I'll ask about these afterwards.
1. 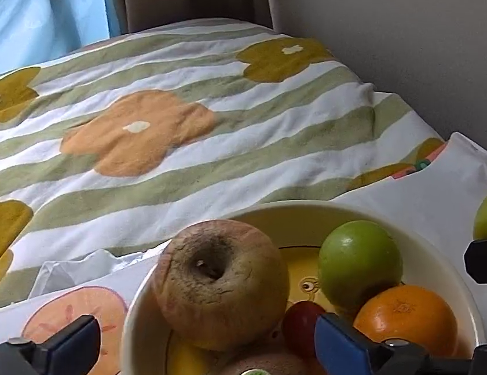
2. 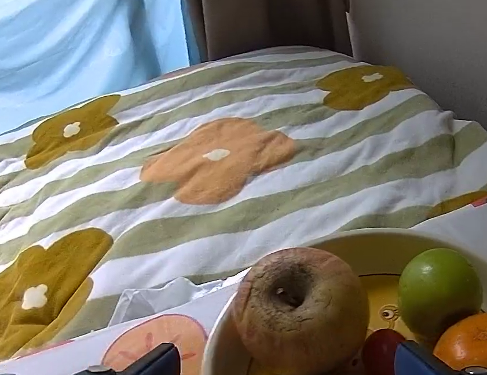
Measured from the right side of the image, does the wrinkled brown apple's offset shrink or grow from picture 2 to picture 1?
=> grow
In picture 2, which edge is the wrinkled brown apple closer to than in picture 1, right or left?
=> right
